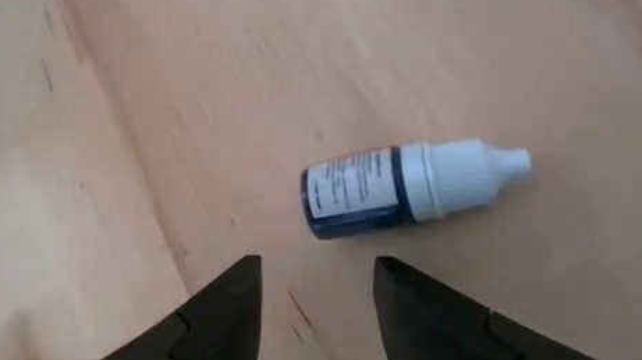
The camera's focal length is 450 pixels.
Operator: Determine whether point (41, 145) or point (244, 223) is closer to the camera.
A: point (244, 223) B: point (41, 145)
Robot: A
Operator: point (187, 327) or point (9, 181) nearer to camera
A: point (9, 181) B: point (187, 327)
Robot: B
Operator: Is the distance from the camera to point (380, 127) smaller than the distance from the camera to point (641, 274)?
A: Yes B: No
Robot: B
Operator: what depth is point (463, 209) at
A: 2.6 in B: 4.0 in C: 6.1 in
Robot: B
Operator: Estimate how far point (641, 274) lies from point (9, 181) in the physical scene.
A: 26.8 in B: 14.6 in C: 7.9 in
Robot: C
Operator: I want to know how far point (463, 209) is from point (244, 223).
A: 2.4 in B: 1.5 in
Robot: A
